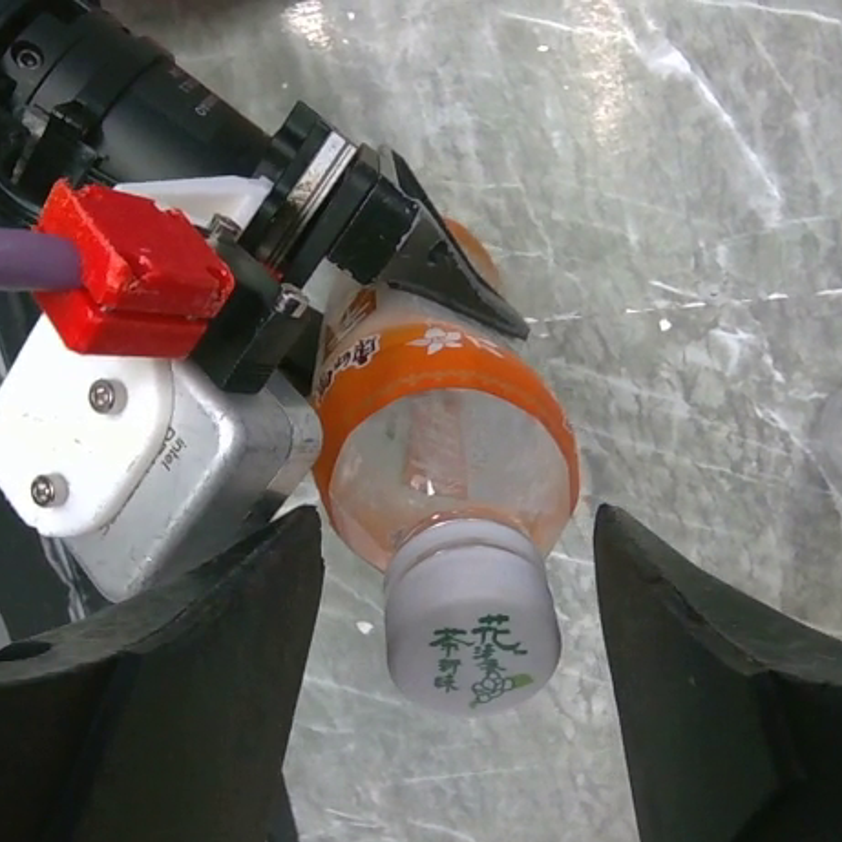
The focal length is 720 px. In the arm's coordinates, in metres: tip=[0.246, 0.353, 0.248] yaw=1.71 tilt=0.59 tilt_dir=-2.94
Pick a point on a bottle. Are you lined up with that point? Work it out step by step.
Bottle: pixel (450, 473)
Spot straight below the gripper: (455, 523)
Offset right in the picture ~ -0.001 m
Offset up in the picture ~ 0.012 m
Picture right, in the arm's axes = (cos(yaw), sin(yaw)) = (cos(1.71), sin(1.71)) = (-0.139, 0.990)
Picture up, in the arm's axes = (-sin(yaw), cos(yaw)) = (-0.990, -0.139)
Move = offset right * picture right + offset up * picture up = -0.001 * (-0.139, 0.990) + 0.012 * (-0.990, -0.139) = (-0.012, -0.003) m
New position = tip + move = (0.246, 0.353) + (-0.012, -0.003) = (0.234, 0.350) m
Length of the move = sqrt((-0.012)**2 + (-0.003)**2) = 0.012 m
Lined up (within 0.02 m)? 0.012 < 0.02, so yes
